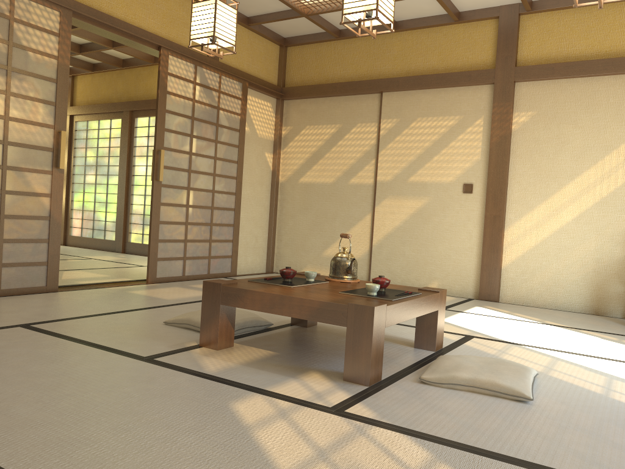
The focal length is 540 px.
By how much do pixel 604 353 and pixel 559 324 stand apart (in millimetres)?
1007

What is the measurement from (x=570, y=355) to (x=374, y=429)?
74.3 inches

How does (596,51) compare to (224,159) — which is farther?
(224,159)

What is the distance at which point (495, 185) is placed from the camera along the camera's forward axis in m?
5.48

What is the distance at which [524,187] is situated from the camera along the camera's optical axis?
17.7 ft

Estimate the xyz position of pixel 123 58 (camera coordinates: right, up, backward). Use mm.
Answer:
(-2943, 2744, -8433)

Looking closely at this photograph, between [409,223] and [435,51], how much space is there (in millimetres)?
1896

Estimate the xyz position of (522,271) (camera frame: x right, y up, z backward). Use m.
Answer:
(2.10, -0.37, -5.41)

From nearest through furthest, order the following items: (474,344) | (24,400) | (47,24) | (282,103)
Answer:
(24,400)
(474,344)
(47,24)
(282,103)

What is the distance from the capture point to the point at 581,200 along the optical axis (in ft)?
16.9

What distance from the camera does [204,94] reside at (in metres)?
5.67

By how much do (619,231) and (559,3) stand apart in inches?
88.5

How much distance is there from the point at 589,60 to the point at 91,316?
4813 millimetres

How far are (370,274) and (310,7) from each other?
3.01 meters

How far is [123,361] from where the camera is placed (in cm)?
250

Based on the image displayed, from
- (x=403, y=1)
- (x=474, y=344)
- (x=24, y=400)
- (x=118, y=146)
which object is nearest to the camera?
(x=24, y=400)

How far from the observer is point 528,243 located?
17.7 ft

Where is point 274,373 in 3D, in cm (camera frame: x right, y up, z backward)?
(-17, -63, -246)

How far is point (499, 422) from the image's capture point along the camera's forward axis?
2.02m

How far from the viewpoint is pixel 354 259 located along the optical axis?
3247 millimetres

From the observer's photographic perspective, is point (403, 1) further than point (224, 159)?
No

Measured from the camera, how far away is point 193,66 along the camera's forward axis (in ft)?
18.1

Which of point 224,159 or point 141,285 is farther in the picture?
point 224,159
